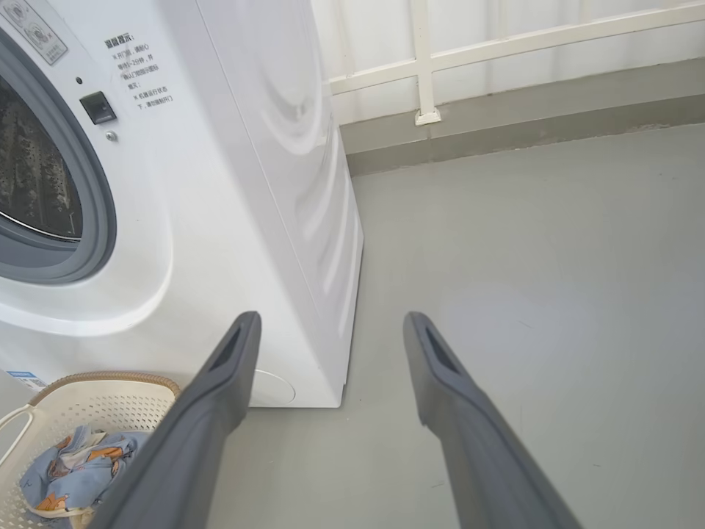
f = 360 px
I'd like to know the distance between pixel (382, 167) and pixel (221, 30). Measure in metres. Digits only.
0.803
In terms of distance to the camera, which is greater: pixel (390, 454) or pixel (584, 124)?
pixel (584, 124)
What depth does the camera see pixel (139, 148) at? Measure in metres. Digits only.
0.277
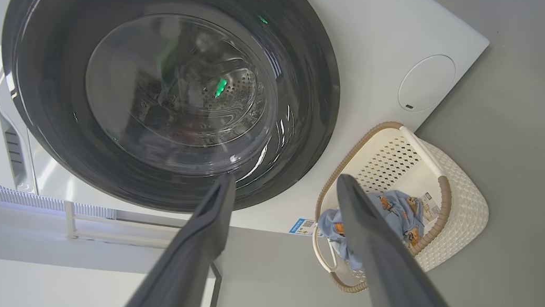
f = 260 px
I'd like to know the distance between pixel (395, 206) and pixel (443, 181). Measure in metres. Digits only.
0.196
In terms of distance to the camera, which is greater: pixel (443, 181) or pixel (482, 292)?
pixel (482, 292)
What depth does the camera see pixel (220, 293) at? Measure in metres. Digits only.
1.569
